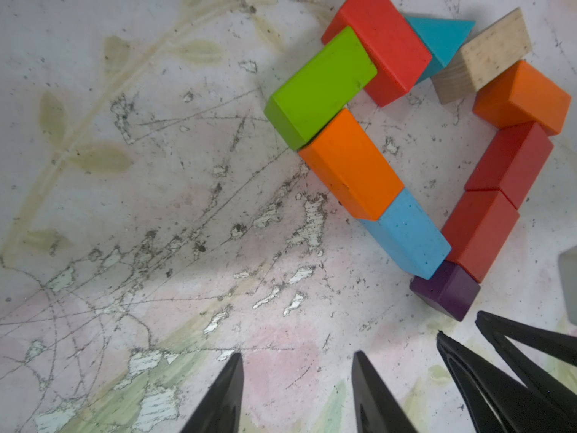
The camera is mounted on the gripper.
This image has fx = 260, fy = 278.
Say how far the tool tip is from the teal triangle at 444,34.
(A) 12.9 cm
(B) 29.7 cm
(C) 19.5 cm
C
Is the gripper pointing at the orange brick at 342,156 tightly enough, meaning within 4 cm?
(A) Yes
(B) No
B
If we only count the gripper's forward direction, how far is the purple cube at 449,291 from the fingertips?
(A) 15.2 cm
(B) 7.5 cm
B
What's the lateral misalignment of the purple cube at 449,291 relative to the jaws?
(A) 10.4 cm right
(B) 10.4 cm left
A
